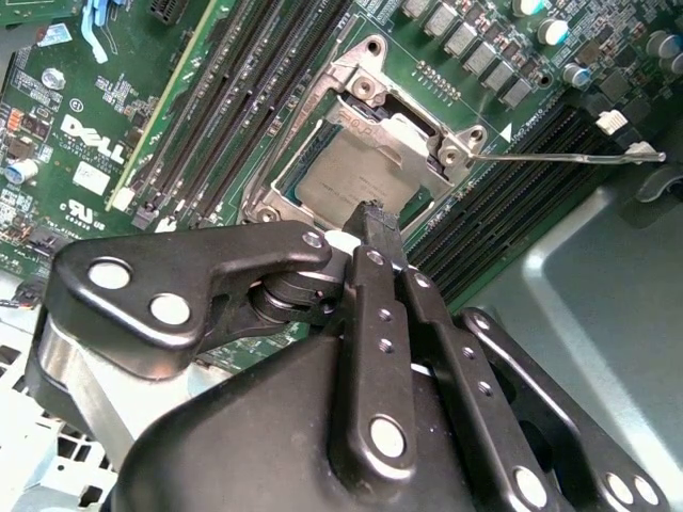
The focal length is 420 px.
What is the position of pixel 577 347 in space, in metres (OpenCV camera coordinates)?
(0.094, 0.037, 0.165)

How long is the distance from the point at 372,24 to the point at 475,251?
11.3 cm

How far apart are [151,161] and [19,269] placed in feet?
0.33

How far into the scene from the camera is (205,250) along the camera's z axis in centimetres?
8.7

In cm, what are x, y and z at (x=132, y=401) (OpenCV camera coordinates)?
(-3.1, 2.2, 6.3)

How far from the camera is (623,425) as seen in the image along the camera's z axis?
0.450 feet

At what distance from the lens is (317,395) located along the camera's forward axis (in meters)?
0.07

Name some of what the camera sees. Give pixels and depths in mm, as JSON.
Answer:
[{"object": "cpu cover", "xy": [400, 122], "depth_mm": 159}]

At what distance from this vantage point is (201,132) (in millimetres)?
171

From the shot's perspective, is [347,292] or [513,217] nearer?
[347,292]

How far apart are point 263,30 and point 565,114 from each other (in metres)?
0.12

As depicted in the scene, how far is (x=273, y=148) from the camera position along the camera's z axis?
179 millimetres

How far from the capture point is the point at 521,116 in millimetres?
174

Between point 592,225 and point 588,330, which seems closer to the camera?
point 588,330

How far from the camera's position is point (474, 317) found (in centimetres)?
11.9

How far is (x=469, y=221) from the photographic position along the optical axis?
7.78 inches

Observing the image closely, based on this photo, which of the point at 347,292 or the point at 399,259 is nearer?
the point at 347,292

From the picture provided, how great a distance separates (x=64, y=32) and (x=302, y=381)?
16.1 centimetres
